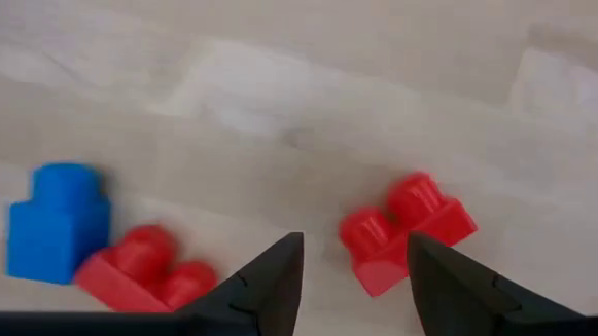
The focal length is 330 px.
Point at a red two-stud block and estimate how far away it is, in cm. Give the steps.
Location: (426, 212)
Edges: (353, 262), (450, 197)
Apparent size = sqrt((450 - 353)**2 + (262 - 197)**2) = 117 px
Physical size ~ 6.0 cm
Depth = focal length * physical size / apparent size = 330 * 6.0 / 117 = 16.9 cm
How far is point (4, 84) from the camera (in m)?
0.183
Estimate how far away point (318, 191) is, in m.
0.195
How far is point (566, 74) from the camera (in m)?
0.183
